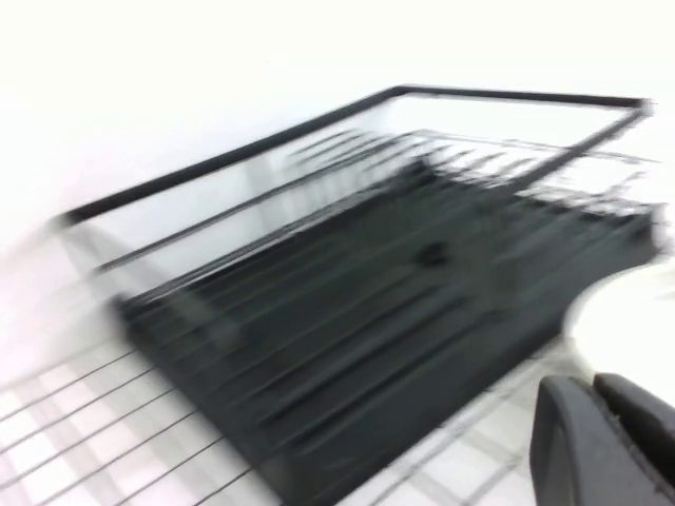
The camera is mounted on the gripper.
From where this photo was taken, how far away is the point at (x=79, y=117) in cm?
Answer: Maybe 51.5 cm.
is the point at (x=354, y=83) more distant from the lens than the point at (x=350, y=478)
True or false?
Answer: true
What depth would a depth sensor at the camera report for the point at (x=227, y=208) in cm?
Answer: Around 63.0 cm.
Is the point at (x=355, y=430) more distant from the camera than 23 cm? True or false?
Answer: true
